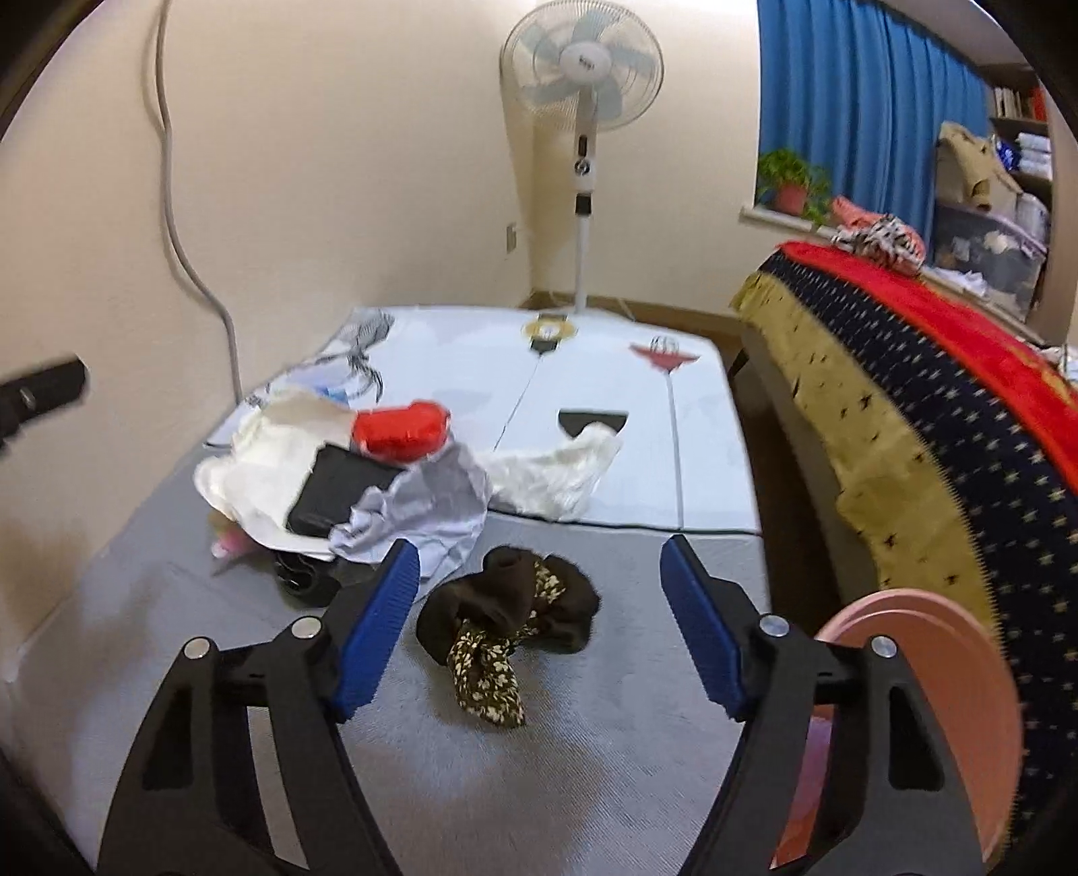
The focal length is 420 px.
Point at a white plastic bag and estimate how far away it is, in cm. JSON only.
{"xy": [560, 472], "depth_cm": 25.0}
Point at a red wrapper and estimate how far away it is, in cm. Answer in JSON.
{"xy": [401, 432], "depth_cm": 28.3}
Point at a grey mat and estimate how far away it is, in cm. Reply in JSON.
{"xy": [472, 775], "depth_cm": 12.7}
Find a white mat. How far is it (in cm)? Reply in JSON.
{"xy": [607, 378], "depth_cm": 38.8}
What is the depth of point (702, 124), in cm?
99.7
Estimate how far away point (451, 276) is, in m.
0.827
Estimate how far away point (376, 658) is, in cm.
7.7
